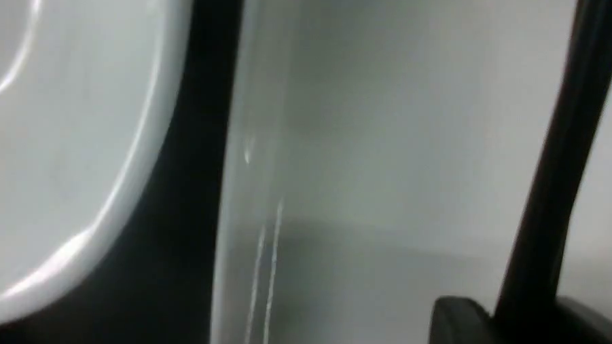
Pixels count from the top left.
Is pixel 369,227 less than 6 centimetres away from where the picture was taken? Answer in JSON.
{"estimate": false}
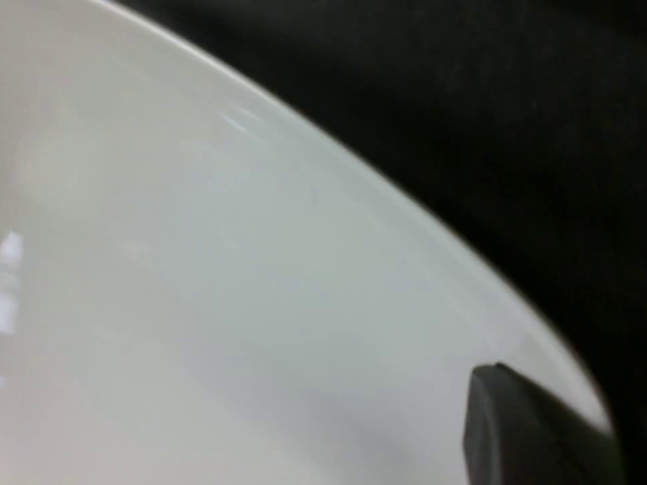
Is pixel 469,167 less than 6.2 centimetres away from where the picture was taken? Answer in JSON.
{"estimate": false}
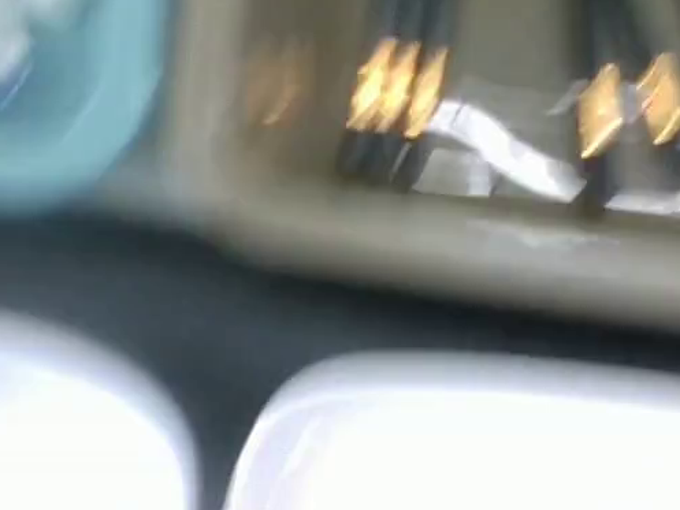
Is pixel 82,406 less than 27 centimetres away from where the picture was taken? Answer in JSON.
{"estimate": false}
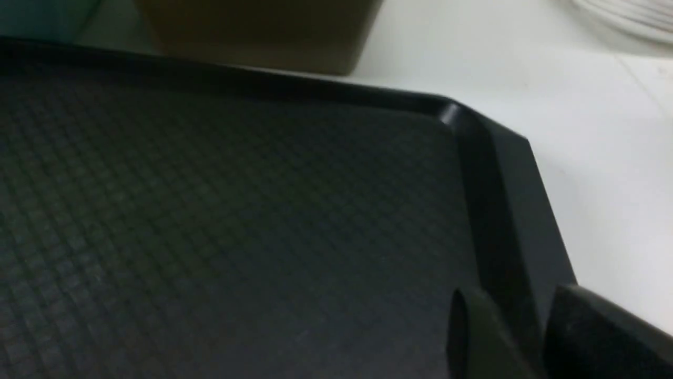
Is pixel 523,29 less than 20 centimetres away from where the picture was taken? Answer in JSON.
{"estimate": false}
